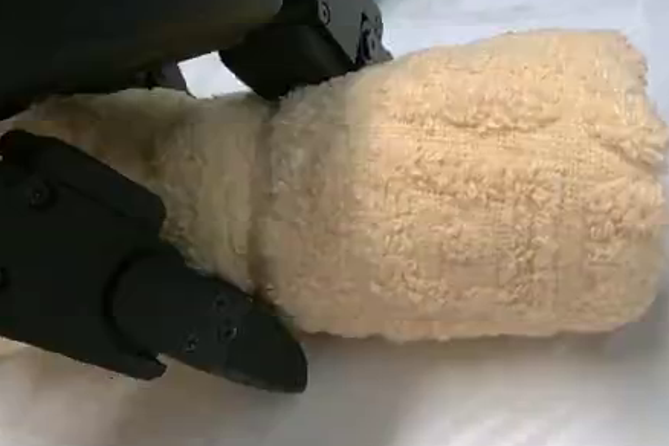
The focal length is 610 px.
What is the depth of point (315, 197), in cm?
11.9
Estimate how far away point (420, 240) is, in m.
0.113
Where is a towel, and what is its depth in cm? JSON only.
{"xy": [468, 185], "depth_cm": 10.9}
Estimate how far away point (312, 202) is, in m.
0.119
